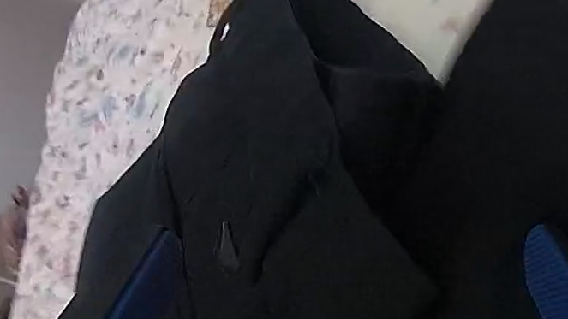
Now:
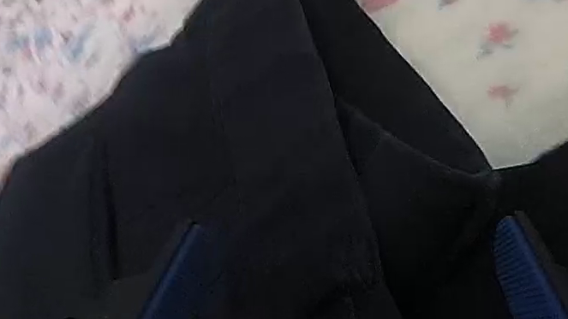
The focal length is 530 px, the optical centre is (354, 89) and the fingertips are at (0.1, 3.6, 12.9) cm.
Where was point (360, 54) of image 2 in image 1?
[340, 25]
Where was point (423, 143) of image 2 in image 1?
[373, 66]
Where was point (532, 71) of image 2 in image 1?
[469, 1]
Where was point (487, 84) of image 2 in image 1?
[438, 22]
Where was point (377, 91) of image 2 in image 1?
[355, 47]
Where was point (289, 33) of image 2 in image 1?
[285, 22]
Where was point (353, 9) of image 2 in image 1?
[340, 0]
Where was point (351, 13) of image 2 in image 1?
[338, 2]
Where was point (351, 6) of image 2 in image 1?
out of view
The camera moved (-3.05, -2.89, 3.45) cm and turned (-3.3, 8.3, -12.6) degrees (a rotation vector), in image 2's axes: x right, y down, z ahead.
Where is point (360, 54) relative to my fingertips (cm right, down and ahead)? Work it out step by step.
Same point in image 1: (340, 25)
Lens distortion: small
Corrected for the turn = (340, 25) rotated by (3.3, -8.3, 12.6) degrees = (281, -17)
Disparity in x = 281 − 360 = -79 px
Pixels from centre = 281 − 354 = -73 px
Depth = (focal length × move right − pixels from centre × move ahead) ÷ disparity = (530 × (-3.05) − (-73) × 3.45) ÷ (-79) = (-1616.5 − (-251.85)) ÷ (-79) = -1364.65 ÷ (-79) = 17.3 cm
Right of the camera = (x − centre x) × depth ÷ focal length = (360 − 354) × 17.3 ÷ 530 = 0.2 cm
Down from the camera = (y − centre y) × depth ÷ focal length = (54 − 89) × 17.3 ÷ 530 = -1.1 cm
Offset = (right, down, depth) − fingertips = (0.2, -1.1, 17.3) − (0.1, 3.6, 12.9) = (0.1, -4.7, 4.4) cm
Between the fingers? no
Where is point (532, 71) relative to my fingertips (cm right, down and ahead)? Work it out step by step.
Same point in image 1: (469, 1)
Lens distortion: small
Corrected for the turn = (469, 1) rotated by (3.3, -8.3, 12.6) degrees = (411, -9)
Disparity in x = 411 − 532 = -121 px
Pixels from centre = 411 − 354 = 57 px
Depth = (focal length × move right − pixels from centre × move ahead) ÷ disparity = (530 × (-3.05) − 57 × 3.45) ÷ (-121) = (-1616.5 − 196.65) ÷ (-121) = -1813.15 ÷ (-121) = 15.0 cm
Right of the camera ≈ 5.2 cm
Down from the camera ≈ -0.5 cm
Offset = (right, down, depth) − fingertips = (5.2, -0.5, 15.0) − (0.1, 3.6, 12.9) = (5.1, -4.1, 2.1) cm
Between the fingers? no
